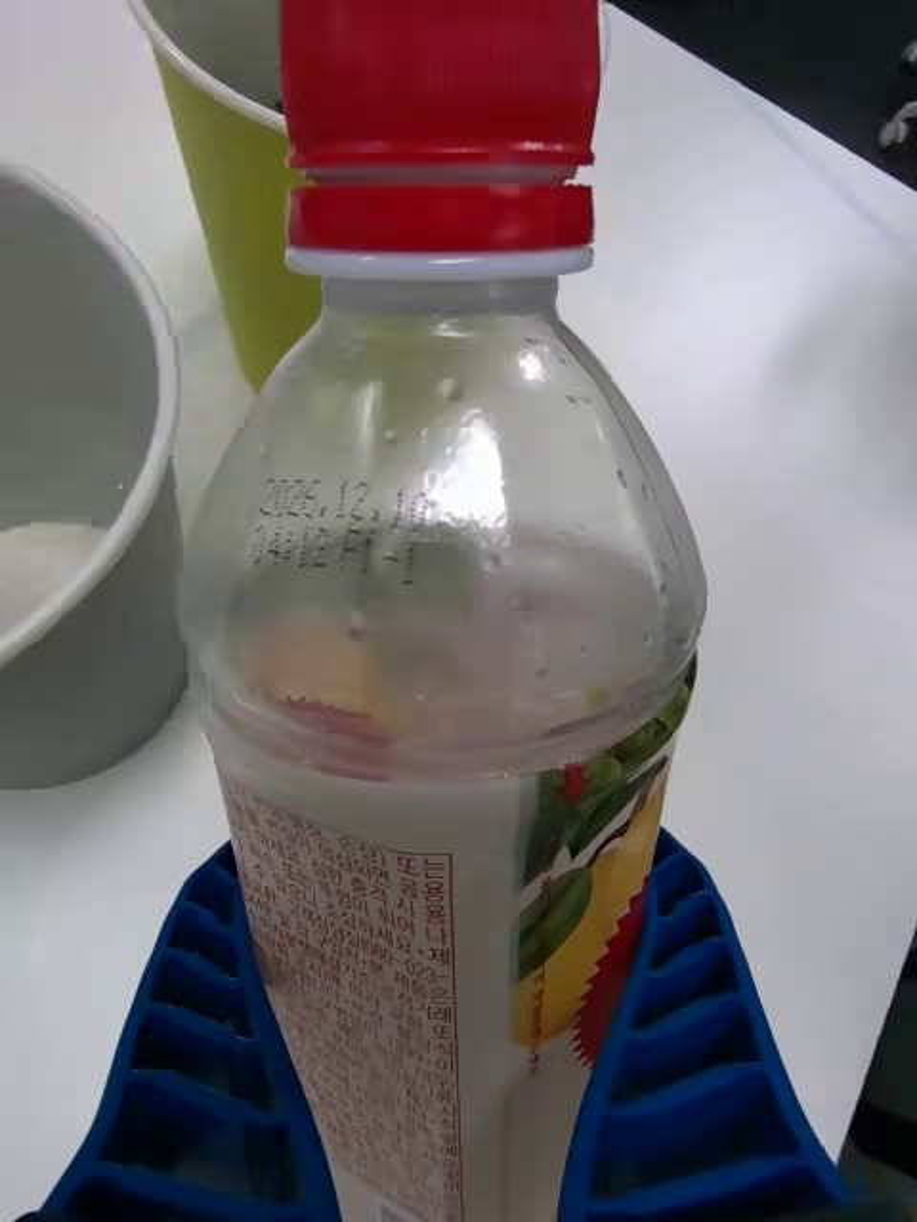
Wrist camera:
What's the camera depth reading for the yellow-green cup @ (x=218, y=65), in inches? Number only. 15.3
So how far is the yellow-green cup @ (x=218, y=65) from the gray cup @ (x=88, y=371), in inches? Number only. 7.8
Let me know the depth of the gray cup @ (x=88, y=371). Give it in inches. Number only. 12.6
